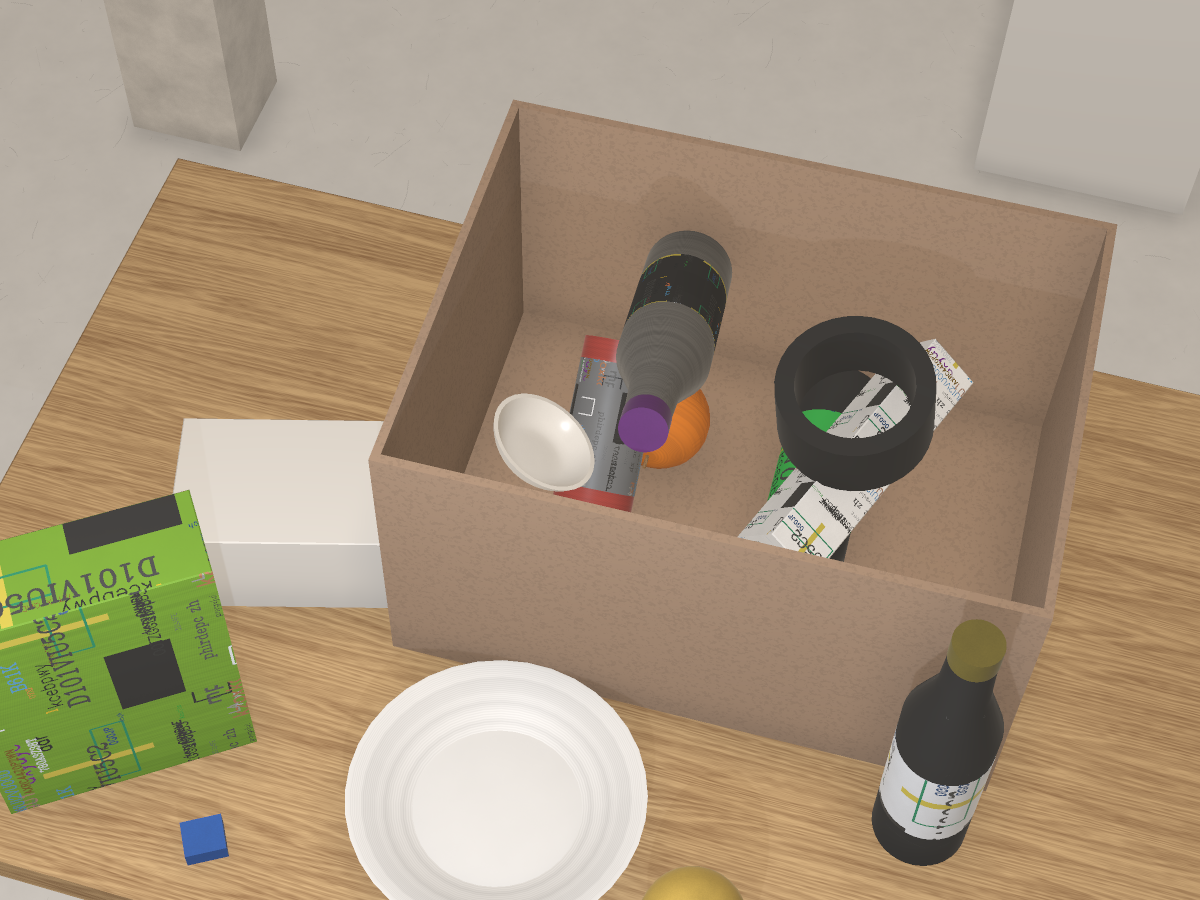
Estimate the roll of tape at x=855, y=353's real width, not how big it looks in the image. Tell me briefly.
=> About 0.3 feet, judging by the image.
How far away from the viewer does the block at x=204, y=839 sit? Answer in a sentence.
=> The camera is 4.2 feet from the block at x=204, y=839.
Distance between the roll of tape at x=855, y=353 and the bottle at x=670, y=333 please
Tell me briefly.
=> 0.4 feet
